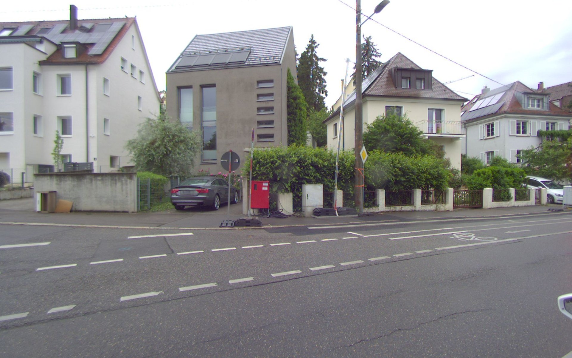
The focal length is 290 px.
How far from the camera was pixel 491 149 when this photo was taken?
32.5m

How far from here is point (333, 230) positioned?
27.8 feet

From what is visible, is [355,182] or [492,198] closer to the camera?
[355,182]

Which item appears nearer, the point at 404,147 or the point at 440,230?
the point at 440,230

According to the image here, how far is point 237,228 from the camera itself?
854cm

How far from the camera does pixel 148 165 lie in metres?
15.2

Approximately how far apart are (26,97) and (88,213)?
656 inches

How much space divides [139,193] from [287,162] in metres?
6.69

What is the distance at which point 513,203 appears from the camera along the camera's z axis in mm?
18357

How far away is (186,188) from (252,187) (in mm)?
2993

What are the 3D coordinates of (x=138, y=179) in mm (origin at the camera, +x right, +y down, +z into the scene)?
(-6317, -76, 12342)

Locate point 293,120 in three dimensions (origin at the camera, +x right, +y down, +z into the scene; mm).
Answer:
(369, -4216, 21168)

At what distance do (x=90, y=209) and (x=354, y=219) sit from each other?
1027 centimetres

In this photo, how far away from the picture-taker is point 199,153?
759 inches

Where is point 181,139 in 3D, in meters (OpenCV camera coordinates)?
(-5.47, -2.06, 15.08)

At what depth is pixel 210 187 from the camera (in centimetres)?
1192

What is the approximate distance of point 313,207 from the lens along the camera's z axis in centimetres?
1132

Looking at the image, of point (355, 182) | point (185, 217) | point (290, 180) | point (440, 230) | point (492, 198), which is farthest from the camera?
point (492, 198)

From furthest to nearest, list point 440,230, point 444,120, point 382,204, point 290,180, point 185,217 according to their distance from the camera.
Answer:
point 444,120
point 382,204
point 290,180
point 185,217
point 440,230

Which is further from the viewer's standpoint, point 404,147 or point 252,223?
point 404,147

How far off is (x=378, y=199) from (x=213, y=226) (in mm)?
8073

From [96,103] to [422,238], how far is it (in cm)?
2400

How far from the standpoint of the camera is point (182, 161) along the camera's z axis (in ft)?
50.7
